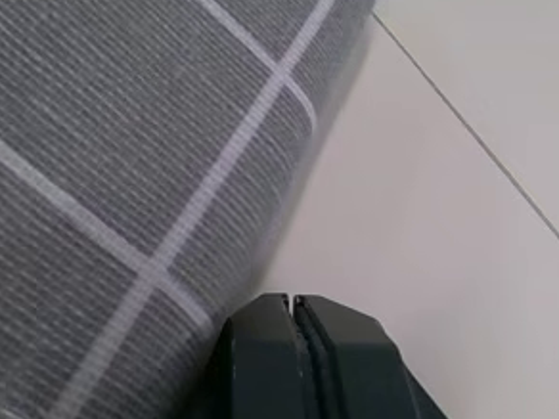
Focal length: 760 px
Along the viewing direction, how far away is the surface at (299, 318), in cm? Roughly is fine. 8 centimeters.
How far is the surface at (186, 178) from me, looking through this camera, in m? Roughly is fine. 0.08 meters.
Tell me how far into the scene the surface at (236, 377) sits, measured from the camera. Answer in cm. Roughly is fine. 7 centimeters.
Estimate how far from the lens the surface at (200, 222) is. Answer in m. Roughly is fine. 0.08 meters.
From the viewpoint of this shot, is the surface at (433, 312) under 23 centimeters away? Yep.
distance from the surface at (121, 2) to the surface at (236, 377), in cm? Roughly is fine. 5 centimeters.
